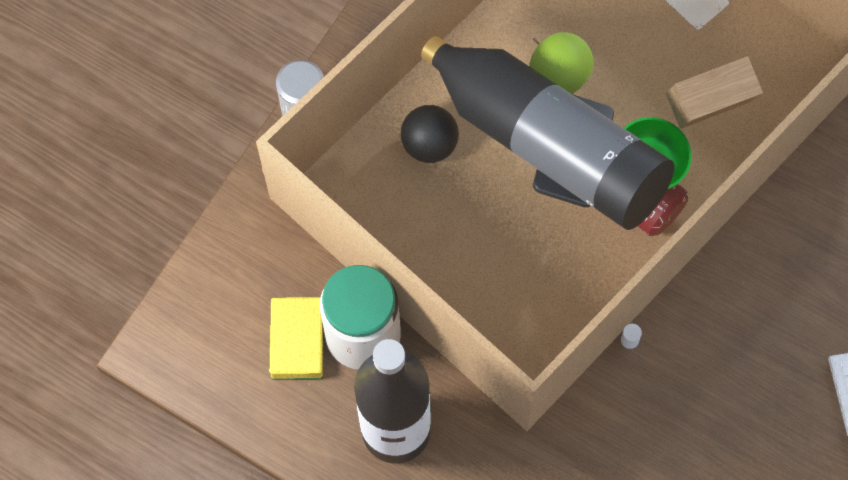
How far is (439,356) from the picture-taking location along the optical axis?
2.100m

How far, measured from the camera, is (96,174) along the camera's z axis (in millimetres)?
2928

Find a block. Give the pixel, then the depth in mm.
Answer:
(714, 92), 2032 mm

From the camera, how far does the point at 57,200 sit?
2.914 meters

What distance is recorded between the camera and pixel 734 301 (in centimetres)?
211.9

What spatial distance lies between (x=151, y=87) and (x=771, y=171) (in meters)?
1.179

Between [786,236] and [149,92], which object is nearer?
[786,236]

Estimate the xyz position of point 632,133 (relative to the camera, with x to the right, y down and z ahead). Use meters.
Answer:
(0.232, -0.118, 2.095)

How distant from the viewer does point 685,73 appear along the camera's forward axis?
7.248 ft

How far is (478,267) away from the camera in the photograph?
83.92 inches

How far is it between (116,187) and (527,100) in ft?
3.542

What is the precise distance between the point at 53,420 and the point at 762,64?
3.973 feet

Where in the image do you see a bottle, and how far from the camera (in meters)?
(393, 403), 1.862 meters

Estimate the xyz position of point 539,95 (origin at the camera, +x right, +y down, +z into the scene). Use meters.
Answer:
(0.124, -0.155, 2.019)

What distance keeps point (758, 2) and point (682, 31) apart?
99 millimetres

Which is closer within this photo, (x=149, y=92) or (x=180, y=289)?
(x=180, y=289)

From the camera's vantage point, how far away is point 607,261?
2.133 m

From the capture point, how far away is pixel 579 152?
6.513 ft
